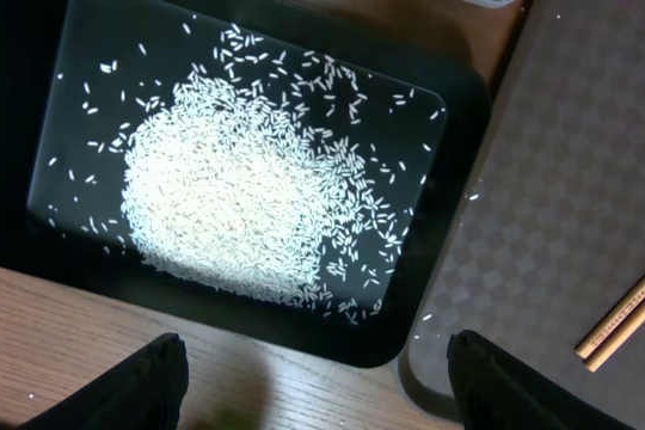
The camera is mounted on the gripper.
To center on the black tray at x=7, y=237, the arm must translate left.
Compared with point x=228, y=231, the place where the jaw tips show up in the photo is lower.
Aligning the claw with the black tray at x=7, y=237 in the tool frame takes 19 centimetres left and 5 centimetres down.
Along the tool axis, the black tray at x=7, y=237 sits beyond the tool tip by 14 centimetres.
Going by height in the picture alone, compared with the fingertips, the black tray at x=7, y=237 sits higher.
